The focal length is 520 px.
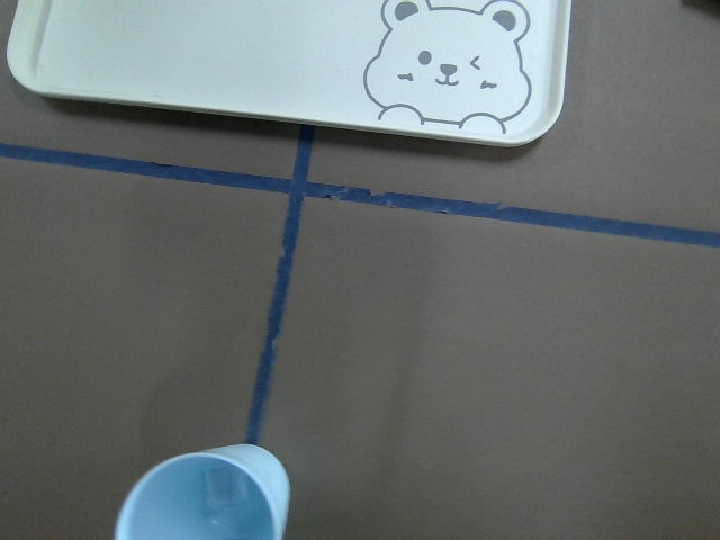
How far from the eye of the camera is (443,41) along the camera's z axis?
0.359 metres

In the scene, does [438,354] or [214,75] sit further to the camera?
[214,75]

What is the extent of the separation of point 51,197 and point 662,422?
0.423 meters

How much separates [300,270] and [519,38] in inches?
8.59

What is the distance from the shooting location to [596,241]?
0.336 meters

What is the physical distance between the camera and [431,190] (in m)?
0.345

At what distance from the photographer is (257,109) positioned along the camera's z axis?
35.2 centimetres

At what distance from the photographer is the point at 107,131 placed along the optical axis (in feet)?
1.181

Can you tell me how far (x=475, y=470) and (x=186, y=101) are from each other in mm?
305

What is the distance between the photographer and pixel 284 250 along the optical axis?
0.343m

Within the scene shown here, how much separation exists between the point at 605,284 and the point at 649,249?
0.121 feet

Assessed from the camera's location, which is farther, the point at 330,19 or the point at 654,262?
the point at 330,19

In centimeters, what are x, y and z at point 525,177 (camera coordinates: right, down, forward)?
(10.9, -6.0, 34.4)

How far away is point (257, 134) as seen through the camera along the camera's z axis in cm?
35.6

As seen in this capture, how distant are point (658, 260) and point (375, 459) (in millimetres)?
220

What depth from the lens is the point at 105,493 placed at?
32.4 centimetres

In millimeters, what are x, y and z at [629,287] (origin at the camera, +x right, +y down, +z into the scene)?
(171, 12, 331)

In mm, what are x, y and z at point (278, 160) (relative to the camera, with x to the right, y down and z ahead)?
(-56, -73, 352)

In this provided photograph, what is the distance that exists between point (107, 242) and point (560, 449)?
0.320 m

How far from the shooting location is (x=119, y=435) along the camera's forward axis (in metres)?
0.329
